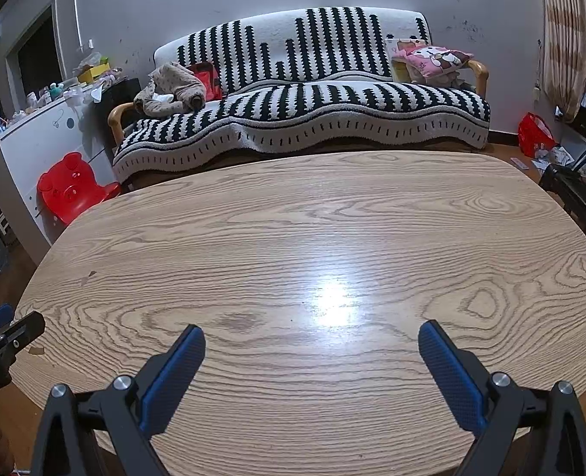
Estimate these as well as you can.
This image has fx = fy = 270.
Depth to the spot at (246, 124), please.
0.878 m.
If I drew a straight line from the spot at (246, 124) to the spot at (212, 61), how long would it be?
0.697 m.
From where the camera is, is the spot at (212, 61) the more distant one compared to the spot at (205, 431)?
Yes.
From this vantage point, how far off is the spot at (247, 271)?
0.310 m.
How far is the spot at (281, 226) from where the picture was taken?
0.365 m.
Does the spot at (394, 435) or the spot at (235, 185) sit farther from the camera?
The spot at (235, 185).
